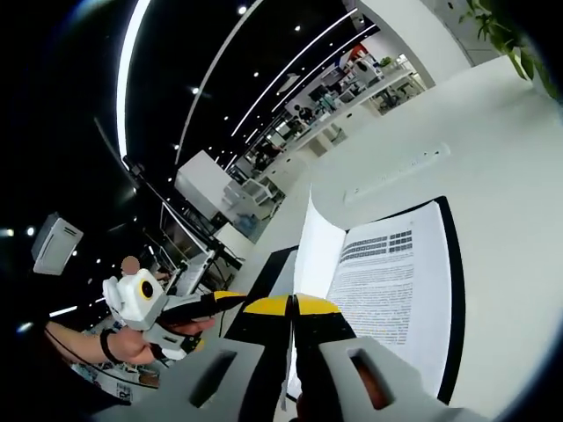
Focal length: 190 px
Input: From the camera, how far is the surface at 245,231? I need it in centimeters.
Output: 402.5
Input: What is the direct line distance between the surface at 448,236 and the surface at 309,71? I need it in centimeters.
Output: 650.4
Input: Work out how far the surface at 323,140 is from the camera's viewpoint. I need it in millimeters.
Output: 3112
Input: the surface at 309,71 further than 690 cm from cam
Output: Nope
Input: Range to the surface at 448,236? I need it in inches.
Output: 6.8
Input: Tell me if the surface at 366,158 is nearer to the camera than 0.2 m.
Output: Nope
